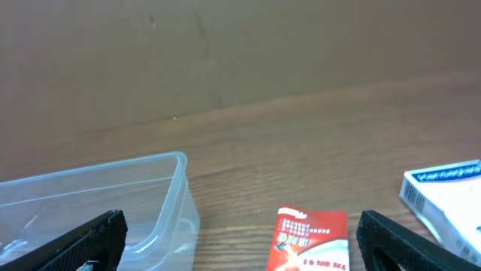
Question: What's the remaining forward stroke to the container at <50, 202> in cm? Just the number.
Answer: 19.6

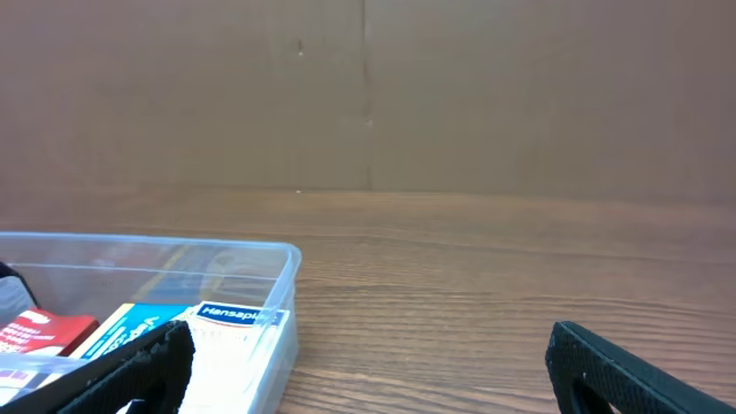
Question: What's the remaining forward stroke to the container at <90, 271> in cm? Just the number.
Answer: 22.1

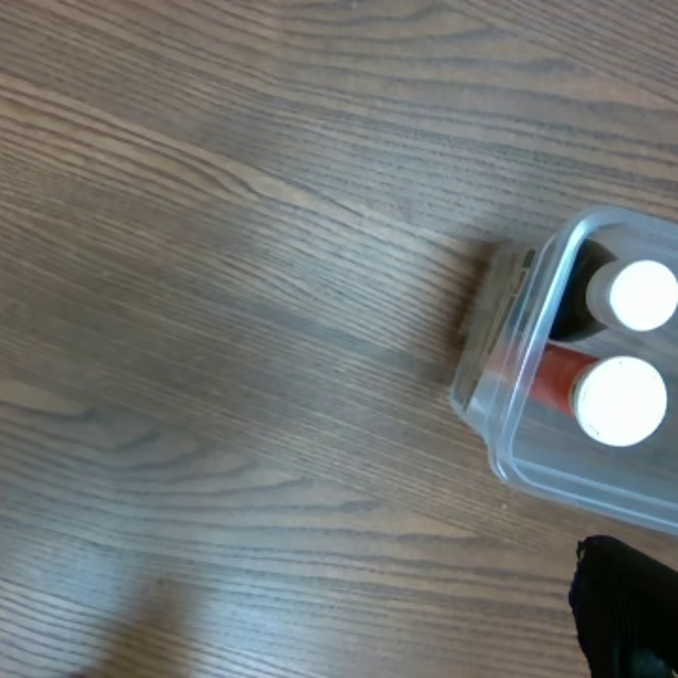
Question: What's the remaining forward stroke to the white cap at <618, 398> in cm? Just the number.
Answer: 12.2

